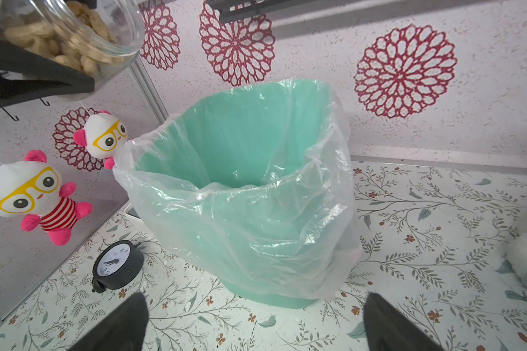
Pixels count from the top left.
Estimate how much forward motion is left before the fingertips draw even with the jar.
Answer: 139 mm forward.
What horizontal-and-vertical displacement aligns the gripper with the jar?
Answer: Approximately 131 mm to the left and 103 mm up.
